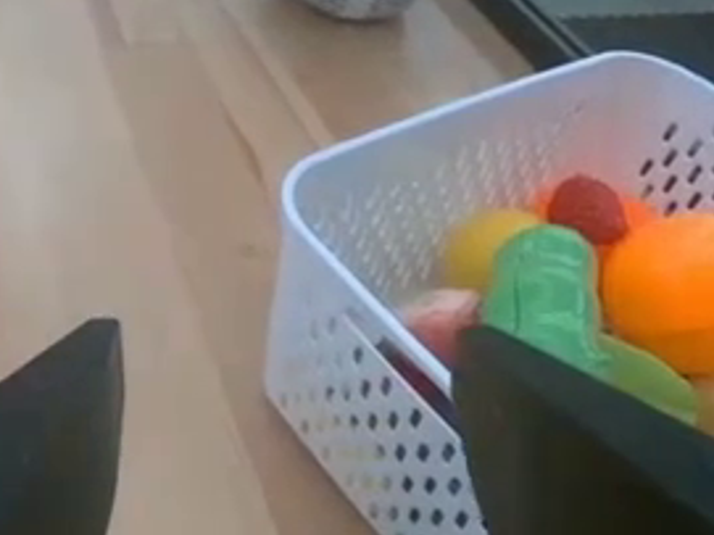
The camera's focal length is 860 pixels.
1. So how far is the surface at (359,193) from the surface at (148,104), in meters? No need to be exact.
Around 0.16m, point to point.
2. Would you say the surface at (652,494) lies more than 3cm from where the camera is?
Yes
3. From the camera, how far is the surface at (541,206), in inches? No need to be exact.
The camera is 14in from the surface at (541,206).
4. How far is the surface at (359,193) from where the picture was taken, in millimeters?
Roughly 277mm from the viewpoint.
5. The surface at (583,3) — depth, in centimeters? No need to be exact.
The camera is 261cm from the surface at (583,3).
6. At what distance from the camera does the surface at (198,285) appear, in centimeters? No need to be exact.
32cm, roughly.
